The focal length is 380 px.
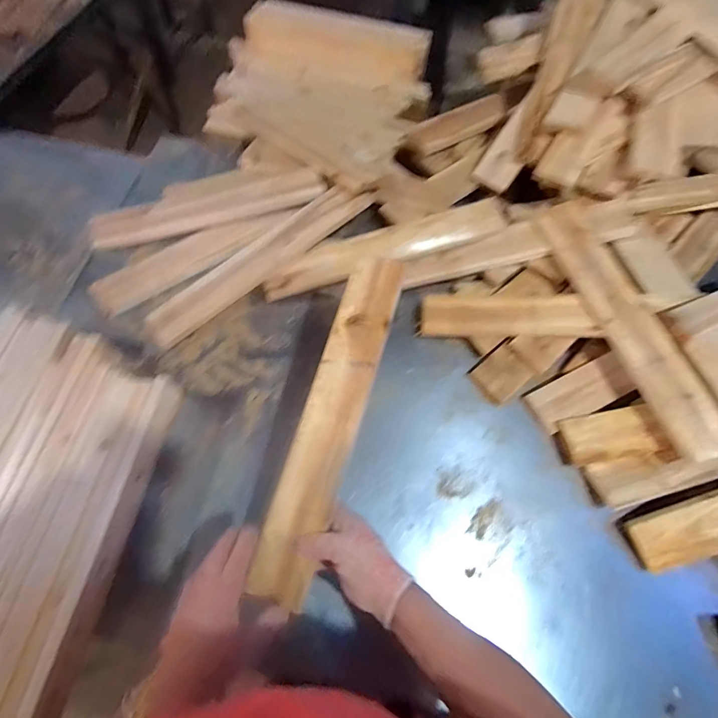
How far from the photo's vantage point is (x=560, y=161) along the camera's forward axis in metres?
0.785

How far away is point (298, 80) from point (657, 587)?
1470mm

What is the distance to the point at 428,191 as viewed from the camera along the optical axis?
0.866m

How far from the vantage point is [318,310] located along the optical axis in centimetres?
76.6

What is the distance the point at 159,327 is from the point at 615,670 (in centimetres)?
94.6

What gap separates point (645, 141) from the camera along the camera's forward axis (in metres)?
0.762

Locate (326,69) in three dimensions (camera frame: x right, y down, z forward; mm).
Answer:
(-97, -869, 1150)

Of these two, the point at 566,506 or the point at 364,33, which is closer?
the point at 566,506

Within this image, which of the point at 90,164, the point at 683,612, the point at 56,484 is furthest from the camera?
the point at 90,164

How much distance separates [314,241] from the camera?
793 mm

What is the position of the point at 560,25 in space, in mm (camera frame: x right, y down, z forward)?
(454, -751, 863)

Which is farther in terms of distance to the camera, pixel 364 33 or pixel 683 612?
pixel 364 33

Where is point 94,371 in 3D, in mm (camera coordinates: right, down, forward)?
(-422, 20, 611)

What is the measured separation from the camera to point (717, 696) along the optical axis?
0.572 m

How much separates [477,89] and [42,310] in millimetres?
1269

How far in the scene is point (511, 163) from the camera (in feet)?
2.753

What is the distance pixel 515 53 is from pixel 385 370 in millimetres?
820

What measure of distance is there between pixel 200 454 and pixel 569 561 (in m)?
0.644

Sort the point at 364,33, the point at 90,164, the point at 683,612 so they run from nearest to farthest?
the point at 683,612
the point at 90,164
the point at 364,33

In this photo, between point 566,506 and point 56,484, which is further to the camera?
point 566,506

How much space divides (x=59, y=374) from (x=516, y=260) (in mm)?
841

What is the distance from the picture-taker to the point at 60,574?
0.499m

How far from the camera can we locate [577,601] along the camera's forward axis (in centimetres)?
61.8
